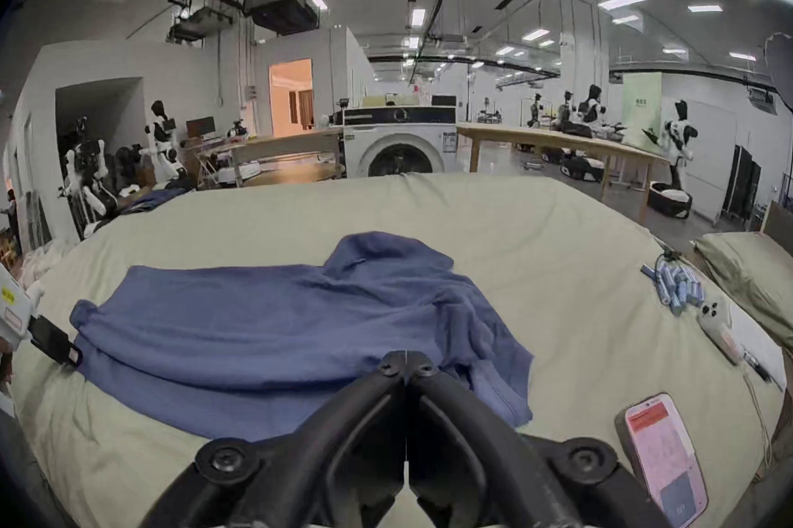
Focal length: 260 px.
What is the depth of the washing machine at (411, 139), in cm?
133.6
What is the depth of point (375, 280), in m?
0.33
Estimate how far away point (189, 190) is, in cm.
274.0
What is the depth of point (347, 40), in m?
4.77
